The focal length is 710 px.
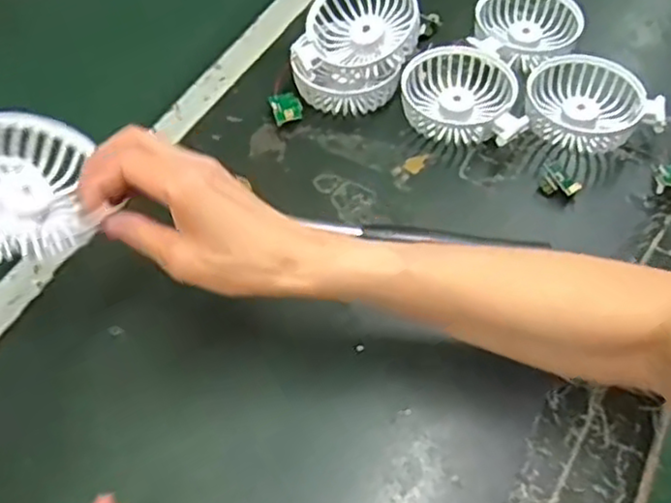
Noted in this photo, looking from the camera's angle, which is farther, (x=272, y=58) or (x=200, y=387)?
(x=272, y=58)

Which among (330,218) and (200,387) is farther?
(330,218)

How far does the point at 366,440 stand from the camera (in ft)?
1.38

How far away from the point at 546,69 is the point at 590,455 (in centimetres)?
31.6

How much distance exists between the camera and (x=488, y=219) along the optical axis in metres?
0.51

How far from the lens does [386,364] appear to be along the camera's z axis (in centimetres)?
45.1

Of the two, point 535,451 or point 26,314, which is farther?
point 26,314

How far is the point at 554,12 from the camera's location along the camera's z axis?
2.041 ft

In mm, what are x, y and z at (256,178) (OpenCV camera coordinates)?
(-61, -56, 543)

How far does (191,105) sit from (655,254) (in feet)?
1.28

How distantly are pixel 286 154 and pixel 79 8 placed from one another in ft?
1.53

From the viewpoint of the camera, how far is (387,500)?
0.40m

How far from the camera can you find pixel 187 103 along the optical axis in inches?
24.10

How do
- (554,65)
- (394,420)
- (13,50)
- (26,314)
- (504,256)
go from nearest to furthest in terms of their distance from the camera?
(504,256), (394,420), (26,314), (554,65), (13,50)

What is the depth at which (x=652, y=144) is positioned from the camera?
551 mm

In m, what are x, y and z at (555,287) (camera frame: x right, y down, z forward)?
(0.117, 0.019, 0.373)

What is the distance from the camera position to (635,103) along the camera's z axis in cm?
55.6

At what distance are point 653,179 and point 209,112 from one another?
0.35m

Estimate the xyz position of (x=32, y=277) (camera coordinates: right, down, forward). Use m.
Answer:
(-0.216, 0.018, 0.511)

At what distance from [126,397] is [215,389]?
5.5 centimetres

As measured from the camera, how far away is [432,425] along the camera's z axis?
42.7 centimetres

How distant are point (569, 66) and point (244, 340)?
347mm

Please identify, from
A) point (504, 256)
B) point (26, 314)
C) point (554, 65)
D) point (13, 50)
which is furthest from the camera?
point (13, 50)
